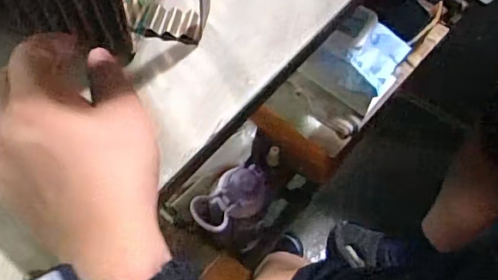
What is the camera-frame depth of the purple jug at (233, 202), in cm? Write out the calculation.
Edge pixels: (191, 215), (266, 177)
True span parallel to the image plane ≈ 11.4 cm
Span in pixels = √((266 − 191)² + (215 − 177)²) = 84 px
Focal length ≈ 490 px
Depth = focal length × true span ÷ span in pixels = 490 × 11.4 ÷ 84 = 66.5 cm
